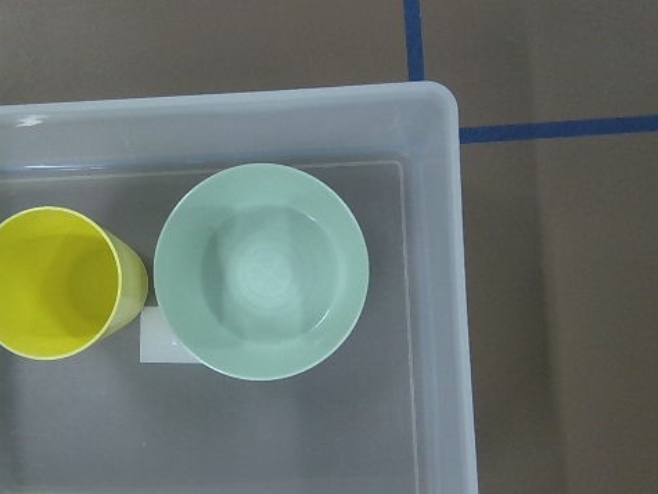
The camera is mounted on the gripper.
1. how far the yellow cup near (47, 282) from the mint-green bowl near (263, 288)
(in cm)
Straight line: 12.8 cm.
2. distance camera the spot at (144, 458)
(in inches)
Depth: 15.4 in.
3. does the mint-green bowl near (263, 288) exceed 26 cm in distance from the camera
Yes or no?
Yes.
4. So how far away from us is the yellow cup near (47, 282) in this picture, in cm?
The camera is 37.5 cm from the yellow cup near (47, 282).
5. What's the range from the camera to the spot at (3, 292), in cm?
34.4 cm from the camera.
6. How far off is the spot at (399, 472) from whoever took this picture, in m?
It's roughly 0.390 m from the lens.
